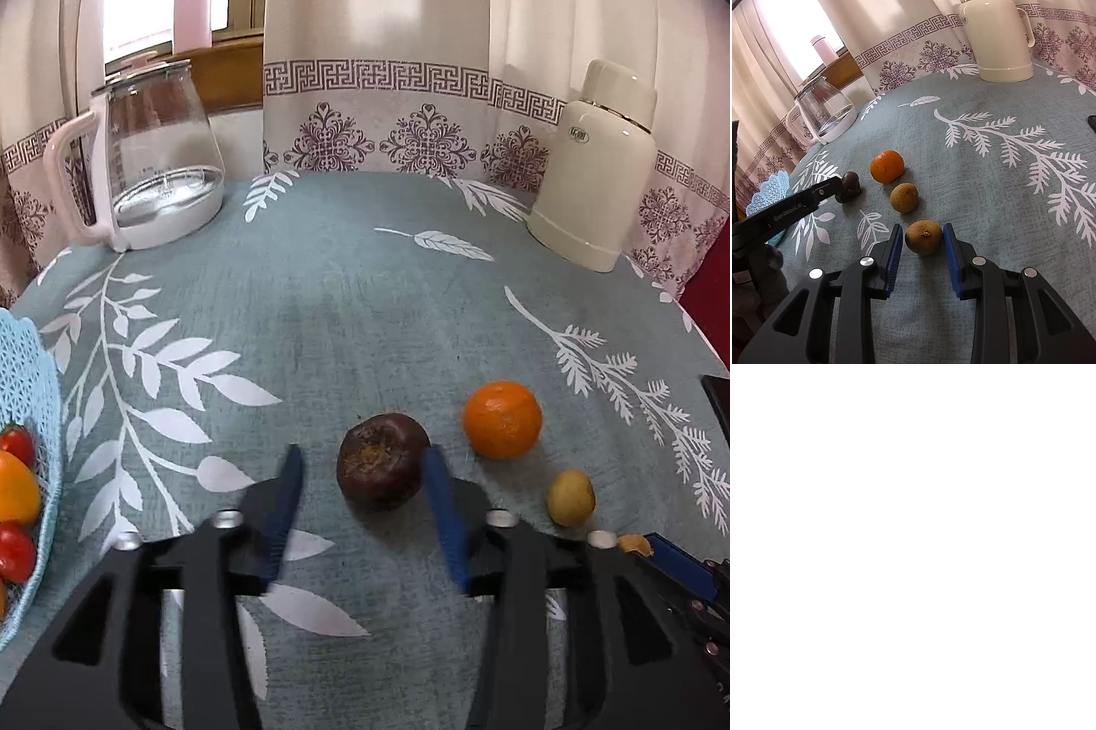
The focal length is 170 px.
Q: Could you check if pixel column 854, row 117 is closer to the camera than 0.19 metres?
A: No
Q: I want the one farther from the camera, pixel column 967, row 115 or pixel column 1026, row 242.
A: My answer is pixel column 967, row 115.
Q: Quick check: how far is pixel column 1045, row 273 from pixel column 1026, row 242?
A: Roughly 0.028 metres in a straight line.
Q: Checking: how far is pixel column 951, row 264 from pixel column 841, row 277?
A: Looks like 0.057 metres.
